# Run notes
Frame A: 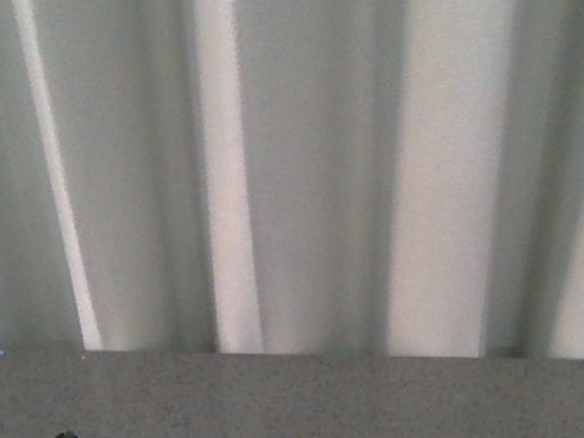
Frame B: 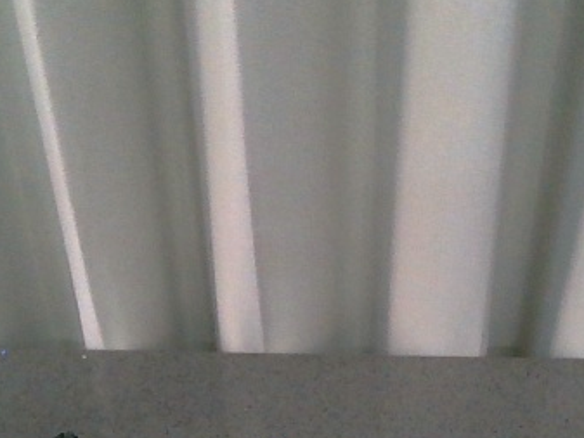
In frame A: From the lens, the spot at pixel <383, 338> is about 674 mm away.
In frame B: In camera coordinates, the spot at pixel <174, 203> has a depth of 644 mm.
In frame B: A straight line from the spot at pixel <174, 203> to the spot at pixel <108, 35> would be 157 mm long.
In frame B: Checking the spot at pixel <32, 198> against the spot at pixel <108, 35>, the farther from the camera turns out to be the spot at pixel <32, 198>.
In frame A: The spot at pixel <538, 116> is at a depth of 590 mm.
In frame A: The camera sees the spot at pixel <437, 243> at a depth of 602 mm.
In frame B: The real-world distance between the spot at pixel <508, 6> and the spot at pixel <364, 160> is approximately 172 mm.
